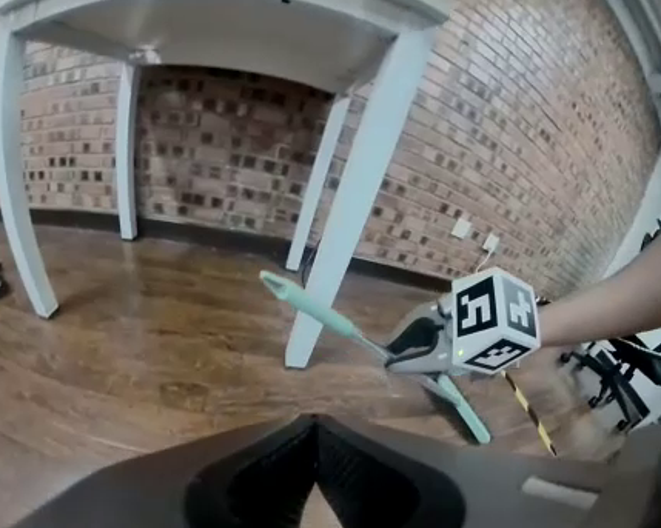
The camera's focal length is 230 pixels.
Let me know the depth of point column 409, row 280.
The depth of point column 409, row 280 is 121.4 cm.

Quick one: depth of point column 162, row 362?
Point column 162, row 362 lies at roughly 42.4 cm from the camera.

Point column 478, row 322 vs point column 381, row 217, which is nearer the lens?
Between point column 478, row 322 and point column 381, row 217, the one closer to the camera is point column 478, row 322.

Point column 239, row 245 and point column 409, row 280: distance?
Point column 239, row 245 and point column 409, row 280 sit about 86.3 cm from each other.

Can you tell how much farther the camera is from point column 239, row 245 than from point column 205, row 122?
The camera's distance to point column 239, row 245 is greater than its distance to point column 205, row 122 by 23.9 cm.

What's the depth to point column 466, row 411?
The estimated depth of point column 466, row 411 from the camera is 53.1 cm.

